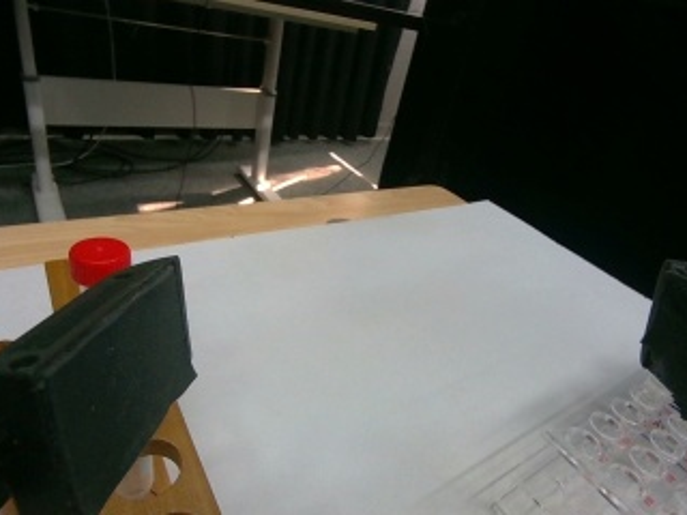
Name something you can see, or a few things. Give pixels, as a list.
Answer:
- wooden rack (164, 460)

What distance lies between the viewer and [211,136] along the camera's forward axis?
2.284 metres

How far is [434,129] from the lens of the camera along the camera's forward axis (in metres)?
1.556

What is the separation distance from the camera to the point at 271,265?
0.431 meters

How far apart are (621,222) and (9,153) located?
2.057m

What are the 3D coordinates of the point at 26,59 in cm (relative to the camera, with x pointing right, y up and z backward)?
(-87.7, 55.2, -134.2)

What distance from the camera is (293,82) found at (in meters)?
2.296

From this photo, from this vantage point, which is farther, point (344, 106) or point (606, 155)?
point (344, 106)

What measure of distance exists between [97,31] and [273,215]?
1589 millimetres

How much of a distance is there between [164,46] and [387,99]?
131.8 centimetres

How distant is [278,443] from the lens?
27.7cm

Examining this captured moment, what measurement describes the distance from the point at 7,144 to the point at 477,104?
5.740ft

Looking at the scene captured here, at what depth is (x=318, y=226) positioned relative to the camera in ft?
1.679

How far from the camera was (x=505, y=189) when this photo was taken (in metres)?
1.387

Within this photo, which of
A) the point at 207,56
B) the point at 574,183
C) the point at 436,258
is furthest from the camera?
the point at 207,56

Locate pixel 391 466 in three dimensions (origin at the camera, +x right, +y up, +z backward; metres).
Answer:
(0.029, -0.126, -0.277)

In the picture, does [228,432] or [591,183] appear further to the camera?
[591,183]

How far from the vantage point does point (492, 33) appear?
4.426 feet
